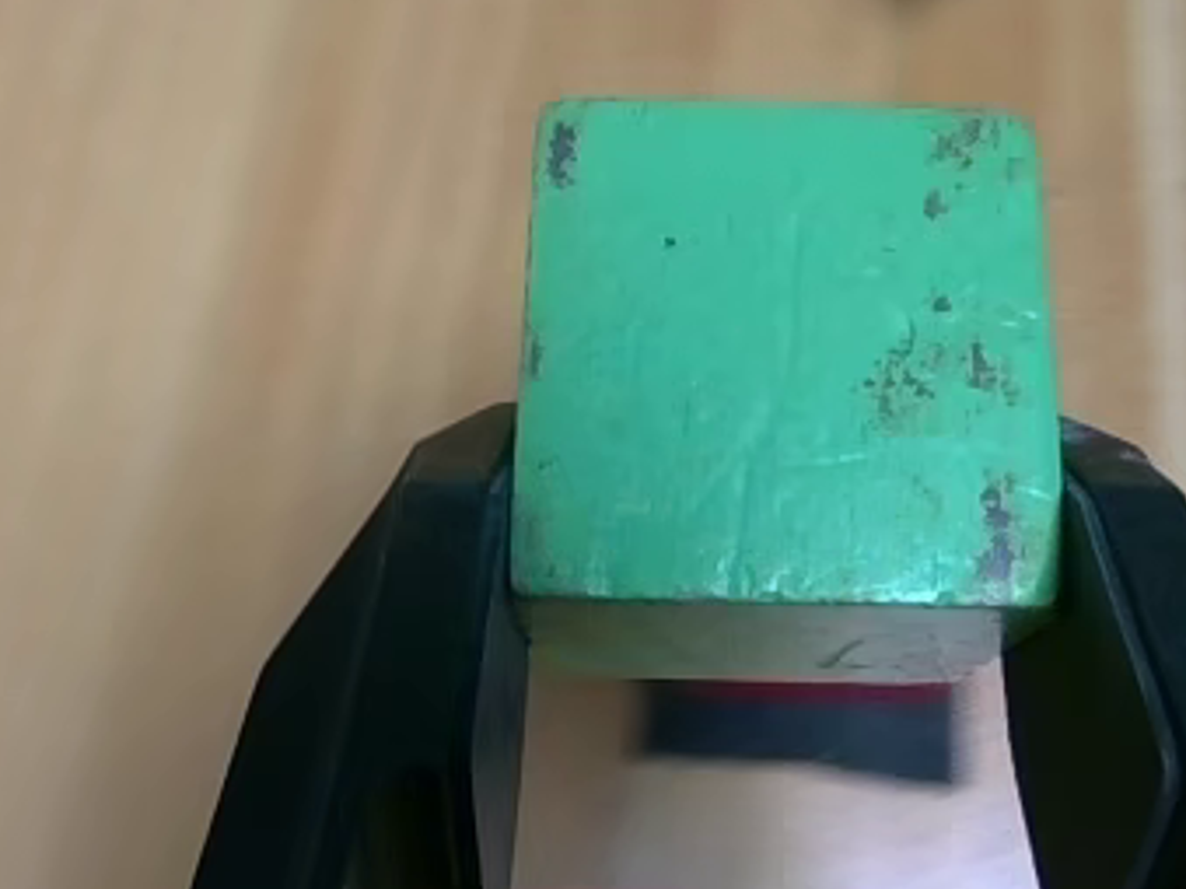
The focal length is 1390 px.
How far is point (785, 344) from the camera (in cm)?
10.2
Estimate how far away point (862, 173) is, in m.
0.11
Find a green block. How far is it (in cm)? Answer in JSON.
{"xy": [792, 418], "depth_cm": 10.0}
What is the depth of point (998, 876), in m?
0.19
